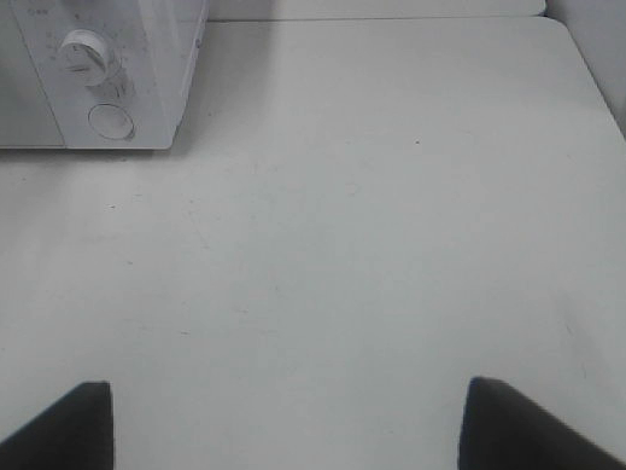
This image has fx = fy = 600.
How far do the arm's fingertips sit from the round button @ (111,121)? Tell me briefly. Approximately 438 millimeters.
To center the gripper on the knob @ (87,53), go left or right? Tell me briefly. Left.
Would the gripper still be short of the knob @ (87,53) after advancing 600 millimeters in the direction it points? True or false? false
